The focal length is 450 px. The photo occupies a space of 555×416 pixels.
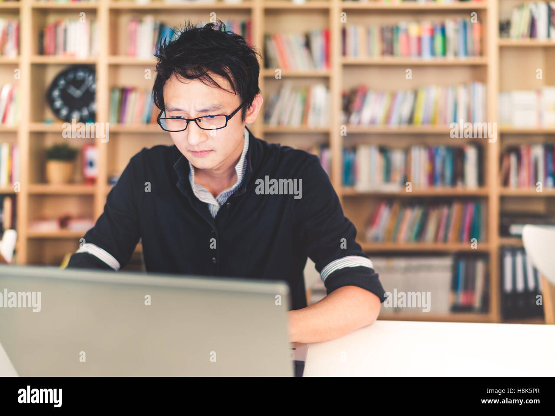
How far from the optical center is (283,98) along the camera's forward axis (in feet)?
9.46

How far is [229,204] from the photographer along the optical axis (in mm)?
1215

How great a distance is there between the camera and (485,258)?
2883mm

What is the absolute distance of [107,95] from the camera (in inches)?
113

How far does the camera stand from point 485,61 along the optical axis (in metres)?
2.78

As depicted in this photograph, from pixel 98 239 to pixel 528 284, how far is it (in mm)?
2629

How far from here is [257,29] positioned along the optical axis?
2.77 metres

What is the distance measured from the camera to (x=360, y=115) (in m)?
2.88

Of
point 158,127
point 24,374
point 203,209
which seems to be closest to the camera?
point 24,374

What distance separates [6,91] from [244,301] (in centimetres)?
313

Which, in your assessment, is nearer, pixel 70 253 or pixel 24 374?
pixel 24 374

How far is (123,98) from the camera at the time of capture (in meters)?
2.94

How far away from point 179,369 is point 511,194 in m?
2.85

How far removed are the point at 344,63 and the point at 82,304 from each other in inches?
105

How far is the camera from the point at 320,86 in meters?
2.89

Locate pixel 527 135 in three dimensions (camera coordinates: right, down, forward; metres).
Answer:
(1.67, -0.48, 3.01)

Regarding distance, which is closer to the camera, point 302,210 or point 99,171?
point 302,210

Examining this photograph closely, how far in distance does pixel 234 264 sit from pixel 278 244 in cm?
13

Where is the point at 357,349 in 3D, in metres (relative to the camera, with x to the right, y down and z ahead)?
(0.14, 0.25, 0.81)

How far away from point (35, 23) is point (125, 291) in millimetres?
3094

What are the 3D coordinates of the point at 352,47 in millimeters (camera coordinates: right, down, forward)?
(471, -1013, 2852)

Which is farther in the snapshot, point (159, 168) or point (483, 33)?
point (483, 33)

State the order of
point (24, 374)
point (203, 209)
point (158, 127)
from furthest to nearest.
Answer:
point (158, 127)
point (203, 209)
point (24, 374)
